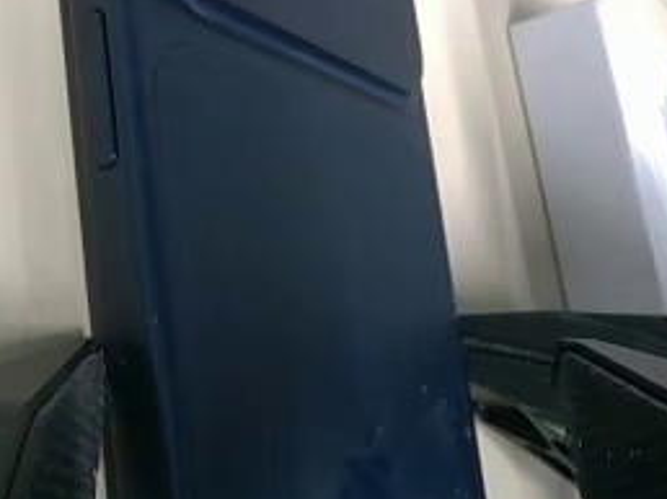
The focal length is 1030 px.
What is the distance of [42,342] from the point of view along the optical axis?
0.098 meters

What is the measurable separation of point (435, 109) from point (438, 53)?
15mm

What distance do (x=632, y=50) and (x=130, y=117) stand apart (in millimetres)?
178

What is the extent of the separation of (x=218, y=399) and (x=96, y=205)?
0.025 meters

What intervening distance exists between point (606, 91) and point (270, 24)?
126mm

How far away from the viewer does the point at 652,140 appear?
0.249 m

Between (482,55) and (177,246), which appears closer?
(177,246)

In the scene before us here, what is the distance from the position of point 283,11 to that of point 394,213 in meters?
0.037

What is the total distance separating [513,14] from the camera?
26.0cm

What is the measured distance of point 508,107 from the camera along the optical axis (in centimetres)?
24.3

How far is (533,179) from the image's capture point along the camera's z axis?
247 millimetres

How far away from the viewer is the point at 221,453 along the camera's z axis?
0.105 meters

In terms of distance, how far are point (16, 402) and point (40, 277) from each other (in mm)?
23

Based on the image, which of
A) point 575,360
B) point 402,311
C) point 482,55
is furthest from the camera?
point 482,55

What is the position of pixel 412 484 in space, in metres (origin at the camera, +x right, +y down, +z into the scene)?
(0.011, 0.033, 0.144)

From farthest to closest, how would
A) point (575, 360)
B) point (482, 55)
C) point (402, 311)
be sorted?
point (482, 55)
point (402, 311)
point (575, 360)

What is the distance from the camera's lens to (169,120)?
11.2 cm

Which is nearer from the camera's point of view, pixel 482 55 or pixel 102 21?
pixel 102 21

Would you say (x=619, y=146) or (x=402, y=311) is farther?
(x=619, y=146)

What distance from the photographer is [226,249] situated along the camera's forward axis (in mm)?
115

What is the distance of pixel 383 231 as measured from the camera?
6.00 inches

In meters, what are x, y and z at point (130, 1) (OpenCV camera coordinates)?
(-0.023, -0.027, 0.112)

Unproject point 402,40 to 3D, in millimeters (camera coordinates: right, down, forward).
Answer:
(11, -34, 170)
